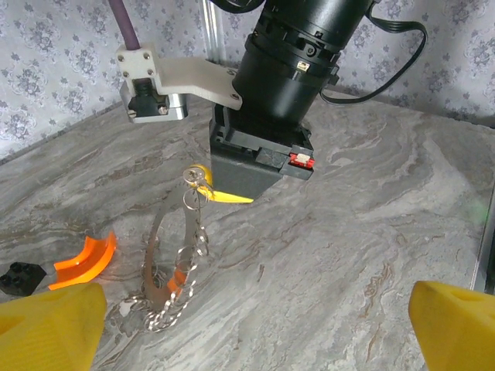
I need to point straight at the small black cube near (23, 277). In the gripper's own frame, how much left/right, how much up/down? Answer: left: 0.260 metres, down: 0.167 metres
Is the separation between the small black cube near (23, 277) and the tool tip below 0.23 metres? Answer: no
